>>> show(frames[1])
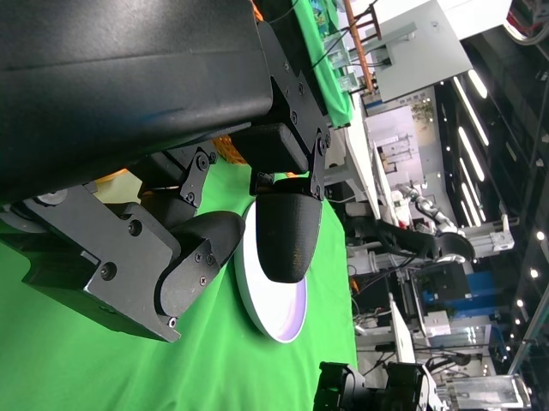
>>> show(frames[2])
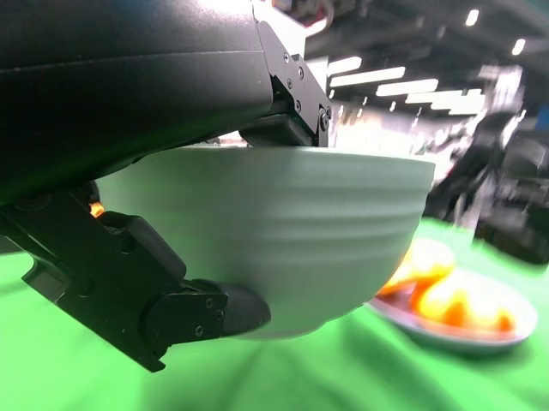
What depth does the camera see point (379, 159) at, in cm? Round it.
10
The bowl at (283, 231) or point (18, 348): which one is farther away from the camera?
point (18, 348)
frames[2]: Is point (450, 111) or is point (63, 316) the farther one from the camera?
point (450, 111)
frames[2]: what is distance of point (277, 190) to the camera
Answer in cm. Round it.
9
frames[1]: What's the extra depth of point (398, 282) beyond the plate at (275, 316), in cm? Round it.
320
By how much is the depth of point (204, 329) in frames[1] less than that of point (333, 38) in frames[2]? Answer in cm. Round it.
522
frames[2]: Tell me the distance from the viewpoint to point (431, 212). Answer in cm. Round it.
205
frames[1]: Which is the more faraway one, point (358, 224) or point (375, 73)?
point (358, 224)
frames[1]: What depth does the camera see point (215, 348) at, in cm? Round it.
34
